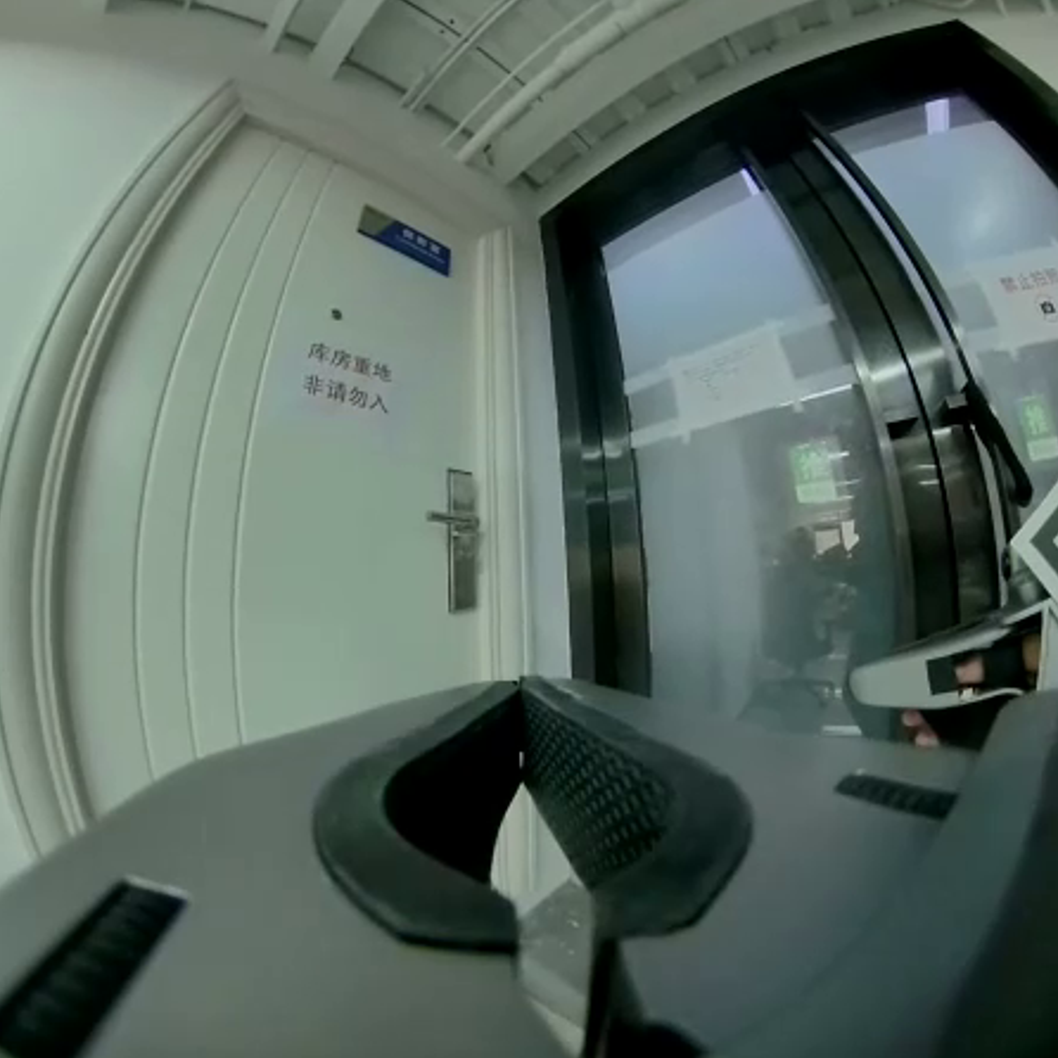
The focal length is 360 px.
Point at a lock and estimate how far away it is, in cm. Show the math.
Pixel: (459, 539)
Opposite edges: (448, 468), (462, 610)
Span in the image = √((462 − 448)² + (610 − 468)²) = 143 px
Physical span ≈ 33.2 cm
Distance from the camera = focal length × physical span ÷ span in the image = 360 × 33.2 ÷ 143 = 83.6 cm
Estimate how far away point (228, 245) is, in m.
0.525
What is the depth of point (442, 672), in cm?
74.0
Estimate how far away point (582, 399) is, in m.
1.115
